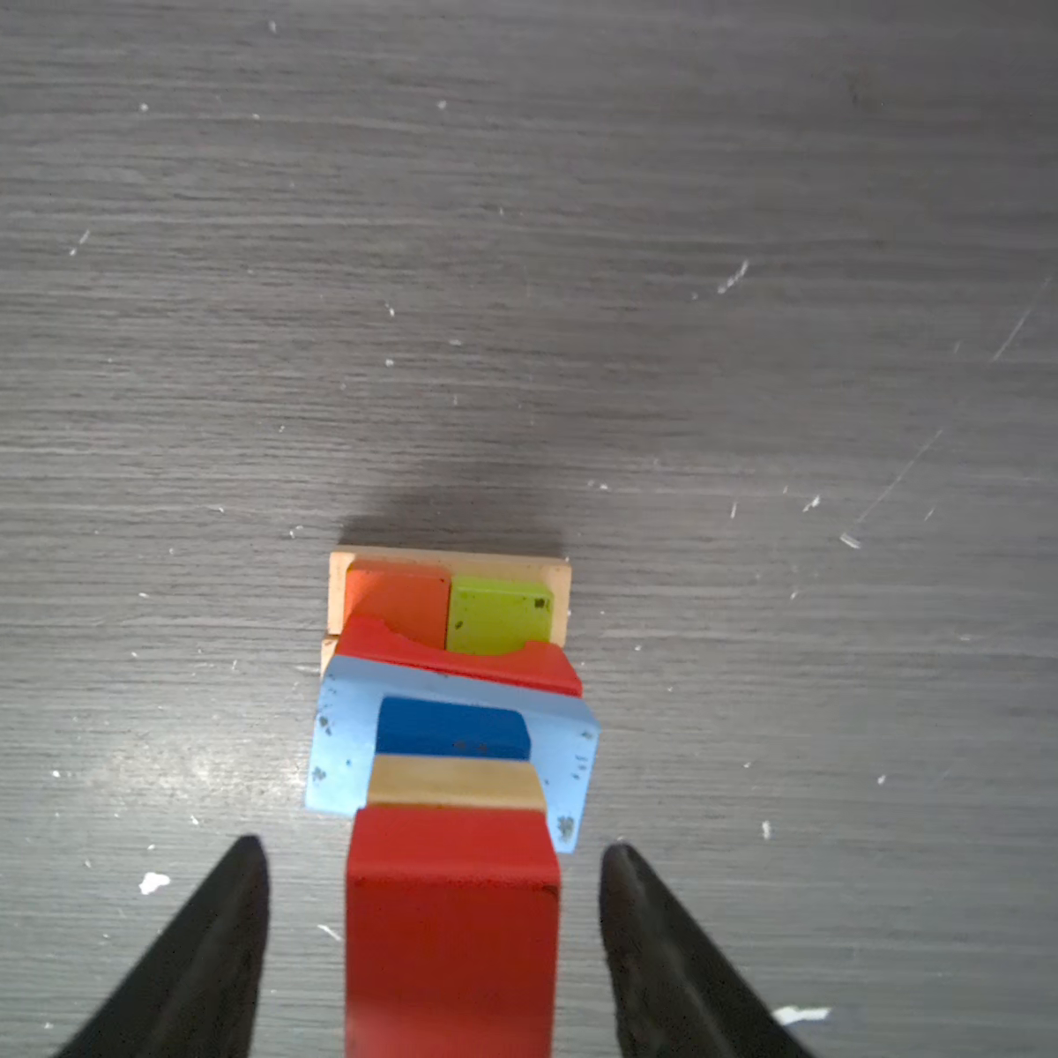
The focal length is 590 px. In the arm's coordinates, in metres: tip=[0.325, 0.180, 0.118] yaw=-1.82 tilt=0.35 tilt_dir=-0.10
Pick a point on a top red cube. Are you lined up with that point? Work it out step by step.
Top red cube: at (451, 924)
Spot straight below the gripper: (437, 868)
Offset right in the picture ≈ 0.003 m
Offset up in the picture ≈ 0.000 m
Picture right, in the arm's axes = (cos(yaw), sin(yaw)) = (cos(-1.82), sin(-1.82)) = (-0.247, -0.969)
Picture up, in the arm's axes = (-sin(yaw), cos(yaw)) = (0.969, -0.247)
Move = offset right × picture right + offset up × picture up = 0.003 × (-0.247, -0.969) + 0.000 × (0.969, -0.247) = (-0.001, -0.003) m
Goal = tip + move = (0.325, 0.180) + (-0.001, -0.003) = (0.324, 0.177) m
Distance to move = √((-0.001)² + (-0.003)²) = 0.003 m
Lined up (within 0.02 m)? 0.003 < 0.02, so yes
